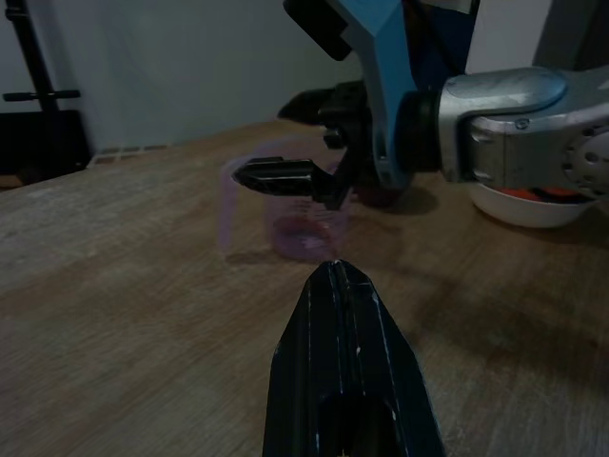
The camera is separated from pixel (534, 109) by 18.9 cm.
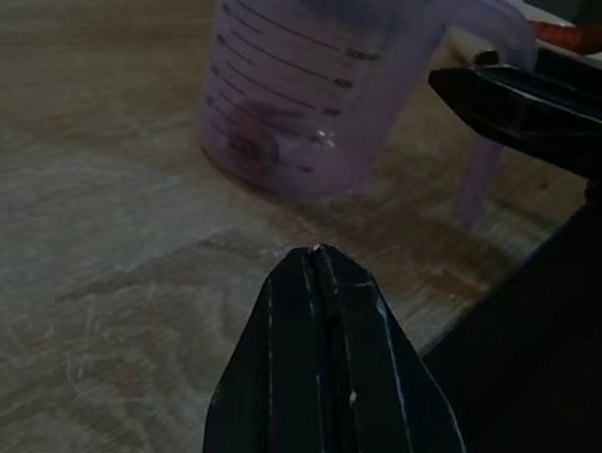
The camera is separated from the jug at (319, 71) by 24.8 cm.
